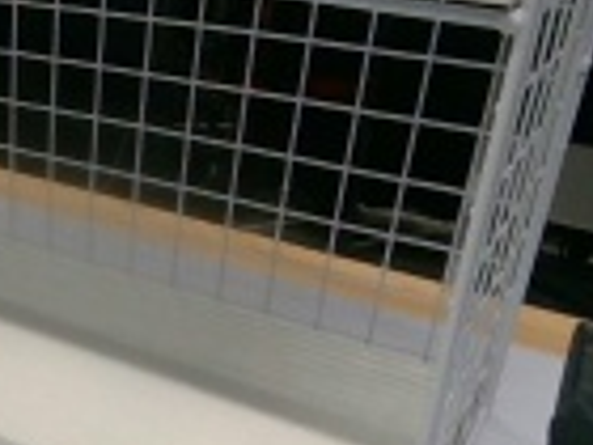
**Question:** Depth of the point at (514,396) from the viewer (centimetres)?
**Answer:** 44 cm from the camera.

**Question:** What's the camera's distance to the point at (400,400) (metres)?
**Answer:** I'd say 0.40 m.

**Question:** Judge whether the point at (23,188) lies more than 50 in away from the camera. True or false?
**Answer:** false

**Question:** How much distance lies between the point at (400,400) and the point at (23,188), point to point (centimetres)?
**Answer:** Just about 30 cm.

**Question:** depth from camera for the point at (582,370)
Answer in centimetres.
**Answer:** That's 10 cm.

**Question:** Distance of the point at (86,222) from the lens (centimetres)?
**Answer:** 55 cm or so.

